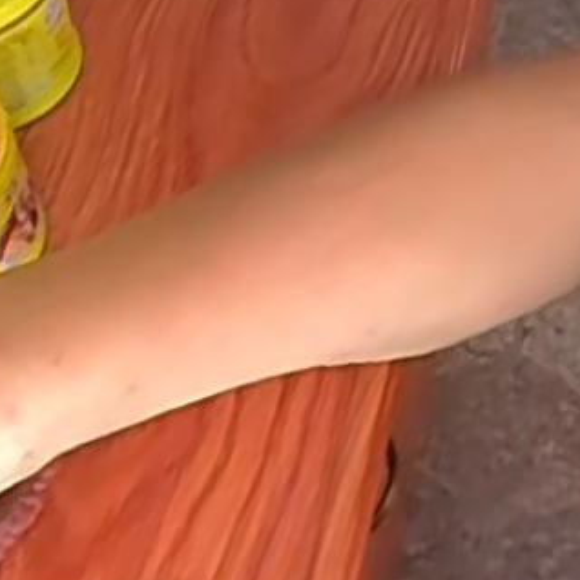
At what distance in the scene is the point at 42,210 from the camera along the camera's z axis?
0.38 meters

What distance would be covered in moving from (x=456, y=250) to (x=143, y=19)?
0.610 ft

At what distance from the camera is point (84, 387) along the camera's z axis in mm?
277

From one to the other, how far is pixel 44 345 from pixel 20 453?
0.085ft

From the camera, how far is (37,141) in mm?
415

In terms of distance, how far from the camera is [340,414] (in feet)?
1.13

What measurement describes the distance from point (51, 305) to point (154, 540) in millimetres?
81

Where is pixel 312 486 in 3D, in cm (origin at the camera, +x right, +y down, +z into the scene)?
(0.6, 5.6, 33.4)

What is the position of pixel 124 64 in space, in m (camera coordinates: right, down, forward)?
(-0.064, -0.088, 0.432)

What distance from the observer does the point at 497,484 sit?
120.6 cm

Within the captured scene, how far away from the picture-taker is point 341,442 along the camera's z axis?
0.34 metres

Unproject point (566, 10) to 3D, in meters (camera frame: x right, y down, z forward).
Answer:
(0.396, -0.401, 1.609)

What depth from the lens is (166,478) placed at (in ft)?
1.10

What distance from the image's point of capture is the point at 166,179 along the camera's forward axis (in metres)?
0.40

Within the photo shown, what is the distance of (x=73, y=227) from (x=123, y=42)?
9.1 cm

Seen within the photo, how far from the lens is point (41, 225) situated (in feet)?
1.24

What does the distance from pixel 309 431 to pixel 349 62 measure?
15.3cm

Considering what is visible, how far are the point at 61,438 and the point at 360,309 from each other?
0.09m
